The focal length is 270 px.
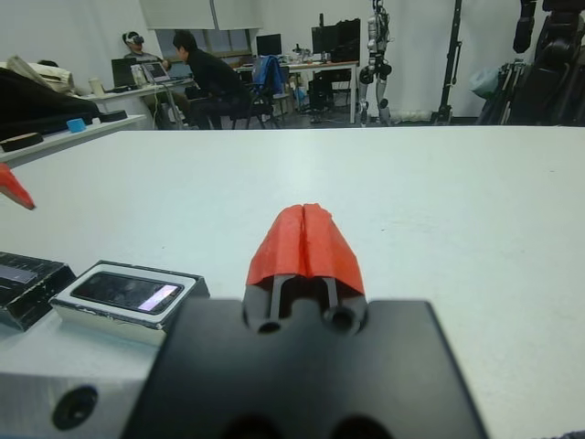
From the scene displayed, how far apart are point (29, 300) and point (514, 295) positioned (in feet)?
1.160

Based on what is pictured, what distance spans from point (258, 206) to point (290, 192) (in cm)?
4.9

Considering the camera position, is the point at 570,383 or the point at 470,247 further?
the point at 470,247

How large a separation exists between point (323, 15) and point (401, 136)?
9.783 feet

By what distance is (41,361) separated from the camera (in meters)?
0.178

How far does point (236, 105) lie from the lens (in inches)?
82.96

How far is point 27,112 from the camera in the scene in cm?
82.3

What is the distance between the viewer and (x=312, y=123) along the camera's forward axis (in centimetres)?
283.6

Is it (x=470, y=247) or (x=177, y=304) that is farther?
(x=470, y=247)

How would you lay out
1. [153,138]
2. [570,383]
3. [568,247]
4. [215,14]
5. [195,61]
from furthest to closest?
1. [215,14]
2. [195,61]
3. [153,138]
4. [568,247]
5. [570,383]

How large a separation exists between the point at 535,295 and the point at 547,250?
0.062m

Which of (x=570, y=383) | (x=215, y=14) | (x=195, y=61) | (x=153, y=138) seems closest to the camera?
(x=570, y=383)

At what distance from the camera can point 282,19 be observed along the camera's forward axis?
2882 millimetres

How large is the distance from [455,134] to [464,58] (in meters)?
2.259

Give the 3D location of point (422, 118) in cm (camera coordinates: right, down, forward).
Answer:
(109.7, -107.0, 246.0)

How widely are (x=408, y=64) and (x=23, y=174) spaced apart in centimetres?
266.7

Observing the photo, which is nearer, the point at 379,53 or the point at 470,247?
the point at 470,247

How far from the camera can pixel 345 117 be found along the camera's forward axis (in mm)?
2922

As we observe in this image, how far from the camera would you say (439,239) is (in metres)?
0.247

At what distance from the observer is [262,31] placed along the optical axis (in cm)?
301.1

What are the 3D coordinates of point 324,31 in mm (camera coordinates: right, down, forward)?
(211, -1902, 2515)

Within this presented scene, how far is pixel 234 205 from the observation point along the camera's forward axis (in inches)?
13.55

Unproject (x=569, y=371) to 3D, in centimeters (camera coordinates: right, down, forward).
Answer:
(14.2, 7.2, 14.0)
